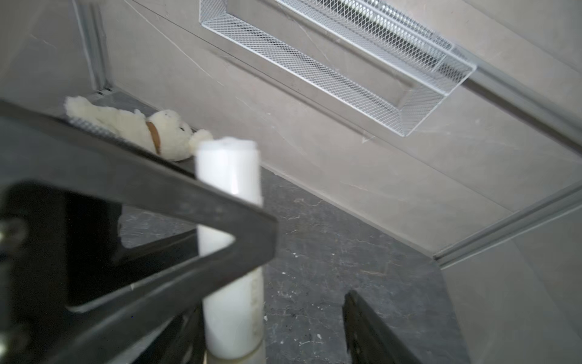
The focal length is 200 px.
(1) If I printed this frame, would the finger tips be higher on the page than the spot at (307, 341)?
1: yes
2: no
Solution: 1
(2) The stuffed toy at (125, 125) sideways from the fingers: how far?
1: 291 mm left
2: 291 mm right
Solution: 1
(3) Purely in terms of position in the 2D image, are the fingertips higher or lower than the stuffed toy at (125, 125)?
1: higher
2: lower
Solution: 2
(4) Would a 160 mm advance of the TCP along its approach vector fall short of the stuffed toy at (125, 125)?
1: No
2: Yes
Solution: 2
